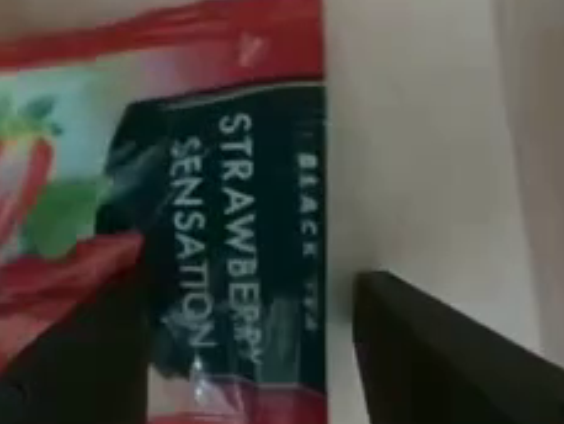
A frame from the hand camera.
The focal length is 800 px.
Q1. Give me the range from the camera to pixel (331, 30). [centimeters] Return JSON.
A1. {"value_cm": 9.7}

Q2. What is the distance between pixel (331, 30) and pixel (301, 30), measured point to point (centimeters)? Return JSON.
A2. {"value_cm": 0.4}

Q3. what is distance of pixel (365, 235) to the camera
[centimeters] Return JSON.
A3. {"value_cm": 10.9}

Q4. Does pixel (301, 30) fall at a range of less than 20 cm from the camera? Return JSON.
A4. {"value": true}

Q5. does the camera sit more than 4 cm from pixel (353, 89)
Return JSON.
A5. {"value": true}

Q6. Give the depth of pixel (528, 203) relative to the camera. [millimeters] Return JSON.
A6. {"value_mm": 109}

